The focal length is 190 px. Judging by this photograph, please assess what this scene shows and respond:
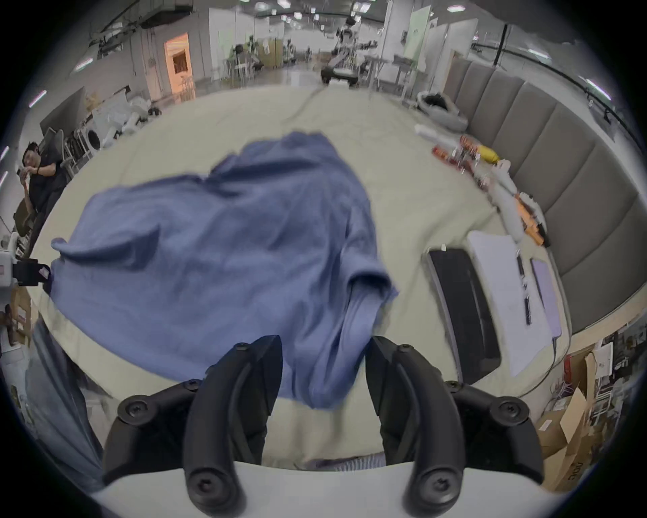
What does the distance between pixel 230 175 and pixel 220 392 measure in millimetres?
273

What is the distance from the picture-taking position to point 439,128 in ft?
1.569

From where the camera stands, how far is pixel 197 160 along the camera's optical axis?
279 mm

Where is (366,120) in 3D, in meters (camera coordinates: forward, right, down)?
(0.412, 0.113, -0.365)

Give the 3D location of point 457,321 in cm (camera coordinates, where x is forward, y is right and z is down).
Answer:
(16.6, 14.3, 6.6)

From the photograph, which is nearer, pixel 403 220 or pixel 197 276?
pixel 197 276

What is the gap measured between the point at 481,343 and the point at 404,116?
66.8cm

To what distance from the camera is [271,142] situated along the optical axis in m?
0.304

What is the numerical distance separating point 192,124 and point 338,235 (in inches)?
22.92

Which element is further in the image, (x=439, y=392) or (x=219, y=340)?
(x=219, y=340)

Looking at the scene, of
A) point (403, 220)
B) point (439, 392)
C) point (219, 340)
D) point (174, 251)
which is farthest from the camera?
point (403, 220)

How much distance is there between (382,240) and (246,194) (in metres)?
0.181

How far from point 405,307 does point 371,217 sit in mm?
115

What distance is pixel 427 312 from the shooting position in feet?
0.576

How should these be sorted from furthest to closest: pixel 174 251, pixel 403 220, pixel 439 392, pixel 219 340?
pixel 403 220, pixel 174 251, pixel 219 340, pixel 439 392

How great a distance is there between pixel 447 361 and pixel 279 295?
184mm

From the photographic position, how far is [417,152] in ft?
1.140

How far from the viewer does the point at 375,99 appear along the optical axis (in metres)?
0.577

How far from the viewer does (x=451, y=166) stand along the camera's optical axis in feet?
1.121

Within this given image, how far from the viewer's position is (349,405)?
0.132 m

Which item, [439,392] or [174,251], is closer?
[439,392]

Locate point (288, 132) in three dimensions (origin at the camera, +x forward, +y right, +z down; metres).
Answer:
(0.339, -0.073, -0.264)

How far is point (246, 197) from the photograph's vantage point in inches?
8.78
